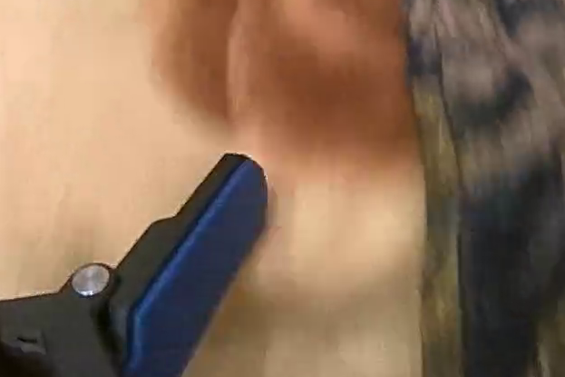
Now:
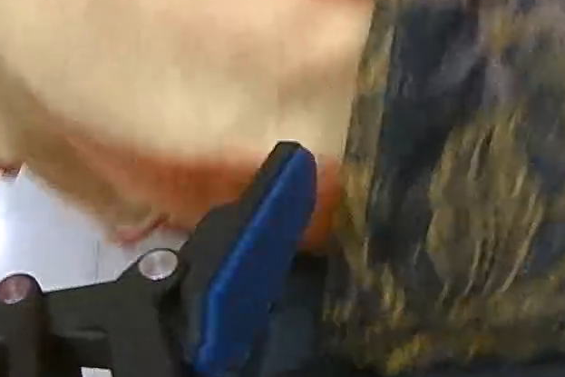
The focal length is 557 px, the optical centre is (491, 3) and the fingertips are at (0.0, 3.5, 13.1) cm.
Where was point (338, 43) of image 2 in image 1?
[388, 252]
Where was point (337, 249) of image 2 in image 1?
out of view
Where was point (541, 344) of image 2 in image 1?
out of view
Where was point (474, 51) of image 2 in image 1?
[563, 208]
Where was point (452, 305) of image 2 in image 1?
out of view
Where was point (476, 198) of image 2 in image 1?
out of view
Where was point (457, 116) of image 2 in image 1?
[550, 294]
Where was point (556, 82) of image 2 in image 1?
out of view
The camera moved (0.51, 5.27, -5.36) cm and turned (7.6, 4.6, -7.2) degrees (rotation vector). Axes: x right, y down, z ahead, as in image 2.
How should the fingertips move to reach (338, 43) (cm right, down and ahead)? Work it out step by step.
Match in image 1: (388, 252)
Lens distortion: significant, but it mostly cancels in the depth
Corrected for the turn = (388, 252) rotated by (-7.6, -4.6, 7.2) degrees = (293, 334)
Parallax in y = 334 - 43 = 291 px
Pixels from centre = 334 - 3 = 331 px
Depth = (focal length * move down - pixels from centre * move ahead) / parallax = (557 * 5.27 - 331 * (-5.36)) / 291 = (2935.39 - (-1774.16)) / 291 = 4709.55 / 291 = 16.2 cm
Right of the camera ~ -4.6 cm
Down from the camera ~ 1.2 cm
Offset = (right, down, depth) - fingertips = (-4.6, 1.2, 16.2) - (0.0, 3.5, 13.1) = (-4.6, -2.3, 3.1) cm
Is that point where the fingertips would close? no
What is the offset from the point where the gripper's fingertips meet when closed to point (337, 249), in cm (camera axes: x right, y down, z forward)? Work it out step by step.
Match in image 1: out of view, so can't triangulate
Depth by eye ~ 12.8 cm
Right of the camera ~ -3.9 cm
Down from the camera ~ 6.3 cm
Offset = (right, down, depth) - fingertips = (-3.9, 6.3, 12.8) - (0.0, 3.5, 13.1) = (-3.9, 2.8, -0.3) cm
Is that point where the fingertips would close? no
